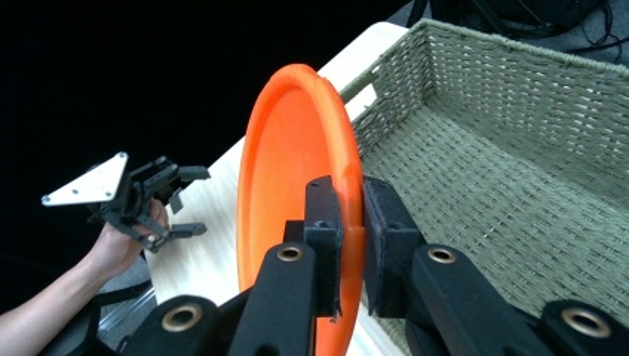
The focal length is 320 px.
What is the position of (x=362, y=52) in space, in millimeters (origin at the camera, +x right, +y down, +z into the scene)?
(89, -228, 586)

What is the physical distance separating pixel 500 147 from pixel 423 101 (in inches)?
4.86

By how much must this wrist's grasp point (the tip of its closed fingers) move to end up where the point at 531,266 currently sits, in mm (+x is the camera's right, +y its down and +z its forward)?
(192, 75, 183)

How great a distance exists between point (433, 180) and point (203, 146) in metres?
1.023

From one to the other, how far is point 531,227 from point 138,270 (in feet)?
5.488

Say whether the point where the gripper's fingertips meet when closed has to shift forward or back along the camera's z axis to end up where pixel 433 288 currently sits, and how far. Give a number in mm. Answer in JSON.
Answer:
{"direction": "back", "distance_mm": 56}

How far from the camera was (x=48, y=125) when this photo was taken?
923mm

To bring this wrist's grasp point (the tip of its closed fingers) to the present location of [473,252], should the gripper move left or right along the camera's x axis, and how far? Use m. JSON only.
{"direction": "right", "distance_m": 0.152}

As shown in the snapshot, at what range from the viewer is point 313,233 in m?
0.073

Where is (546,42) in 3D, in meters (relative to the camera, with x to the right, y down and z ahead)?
(0.947, -0.552, 1.302)

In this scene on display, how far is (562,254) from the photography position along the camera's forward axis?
29.0 centimetres

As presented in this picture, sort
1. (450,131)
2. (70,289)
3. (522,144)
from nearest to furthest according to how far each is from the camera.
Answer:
(522,144) → (450,131) → (70,289)

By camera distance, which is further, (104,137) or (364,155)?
(104,137)

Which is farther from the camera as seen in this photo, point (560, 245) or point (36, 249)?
point (36, 249)

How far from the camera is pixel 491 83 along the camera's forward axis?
355mm

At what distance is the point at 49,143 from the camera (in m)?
0.951

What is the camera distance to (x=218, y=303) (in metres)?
0.429

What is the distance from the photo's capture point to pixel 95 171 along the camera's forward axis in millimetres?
376

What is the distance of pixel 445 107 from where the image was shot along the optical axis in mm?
432

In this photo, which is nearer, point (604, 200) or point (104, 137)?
point (604, 200)

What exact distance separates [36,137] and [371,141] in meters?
1.011

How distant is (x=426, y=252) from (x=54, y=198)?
0.421 meters

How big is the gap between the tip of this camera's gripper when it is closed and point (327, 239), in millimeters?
40

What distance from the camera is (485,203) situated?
1.126ft

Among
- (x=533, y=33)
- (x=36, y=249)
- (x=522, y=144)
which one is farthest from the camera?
(x=533, y=33)

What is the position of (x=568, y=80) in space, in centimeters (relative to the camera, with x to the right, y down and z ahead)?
(22.0, -8.4, 27.6)

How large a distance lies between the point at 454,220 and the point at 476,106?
0.509ft
